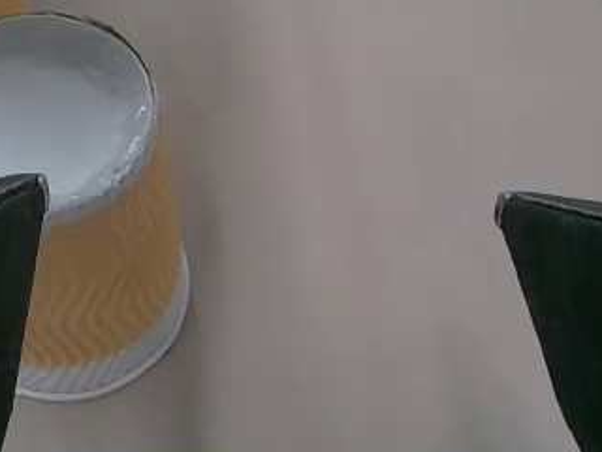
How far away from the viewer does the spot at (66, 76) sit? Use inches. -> It's about 6.0 inches away.
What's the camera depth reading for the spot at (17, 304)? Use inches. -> It's roughly 3.5 inches from the lens.
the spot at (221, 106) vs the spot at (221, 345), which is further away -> That's the spot at (221, 106).
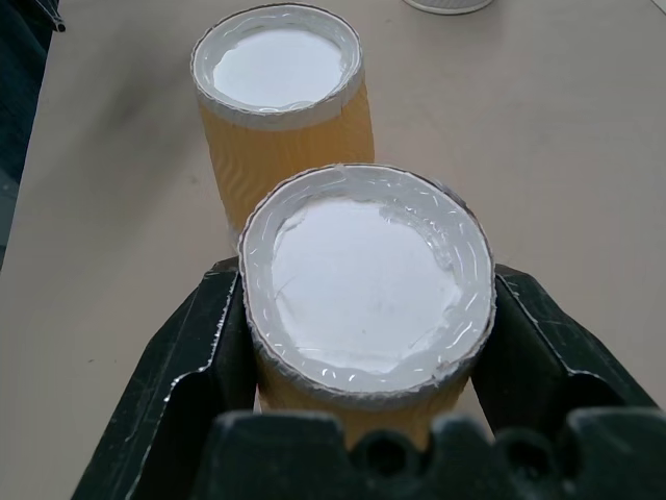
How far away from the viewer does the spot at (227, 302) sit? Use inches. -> It's about 2.9 inches away.
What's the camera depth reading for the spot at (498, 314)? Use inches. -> It's roughly 3.1 inches from the lens.
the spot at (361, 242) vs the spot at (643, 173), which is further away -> That's the spot at (643, 173).
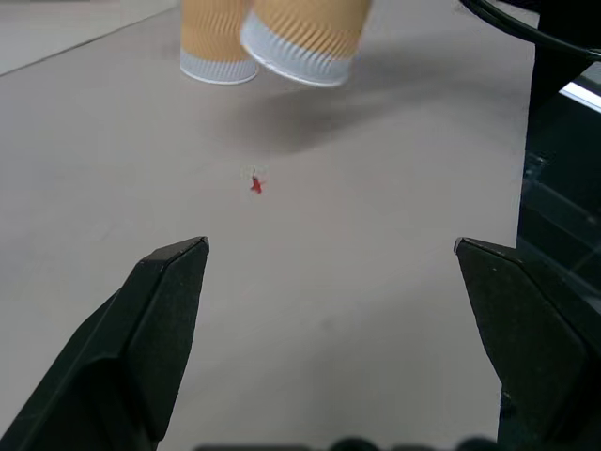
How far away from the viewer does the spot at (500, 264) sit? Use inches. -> It's about 3.3 inches away.
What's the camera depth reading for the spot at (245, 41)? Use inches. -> It's roughly 8.3 inches from the lens.
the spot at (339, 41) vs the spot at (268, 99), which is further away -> That's the spot at (268, 99).
